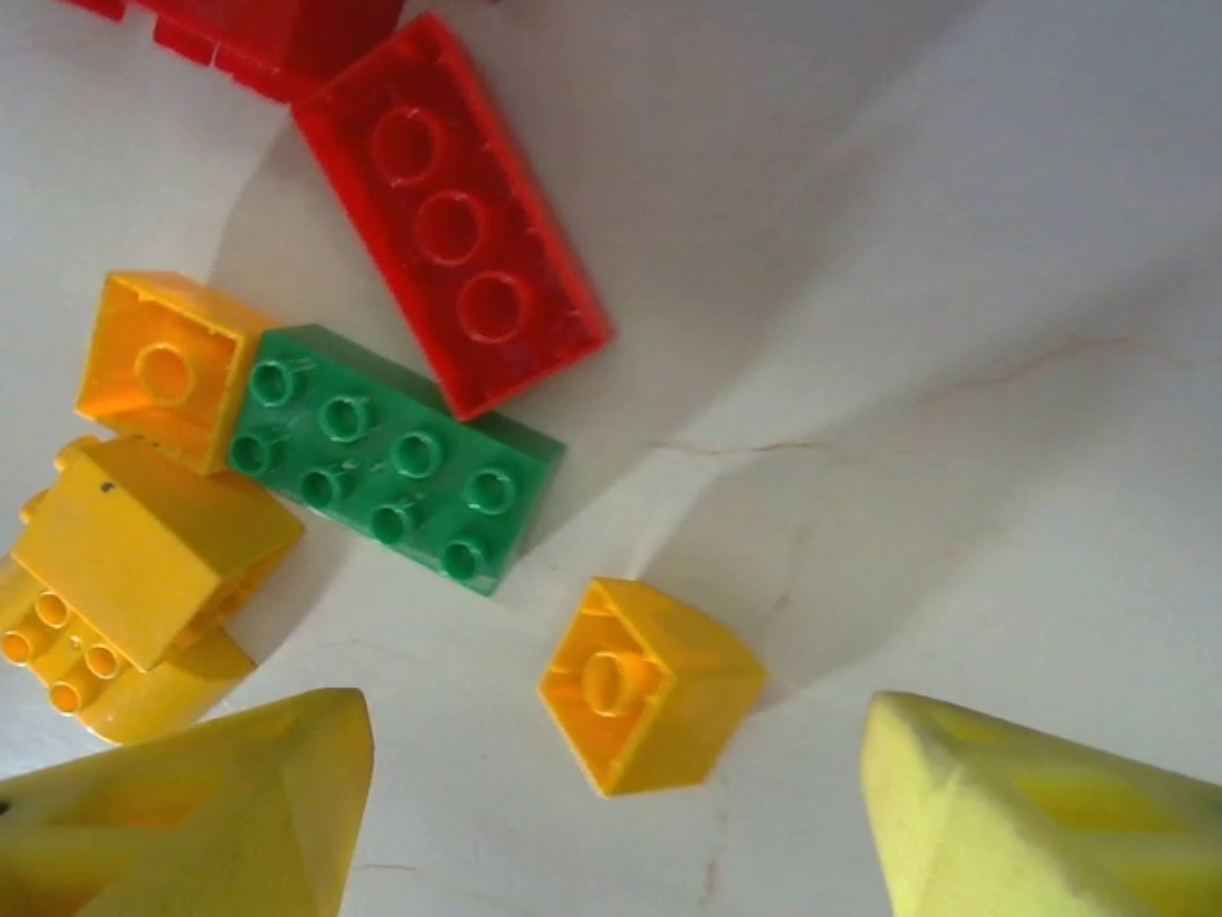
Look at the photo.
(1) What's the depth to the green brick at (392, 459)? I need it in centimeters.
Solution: 14.8cm
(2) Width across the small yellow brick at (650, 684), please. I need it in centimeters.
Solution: 4.2cm
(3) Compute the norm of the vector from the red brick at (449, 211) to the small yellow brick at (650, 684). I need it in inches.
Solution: 3.9in
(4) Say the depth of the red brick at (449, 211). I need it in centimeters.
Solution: 13.4cm
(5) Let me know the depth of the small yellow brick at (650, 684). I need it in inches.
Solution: 5.9in
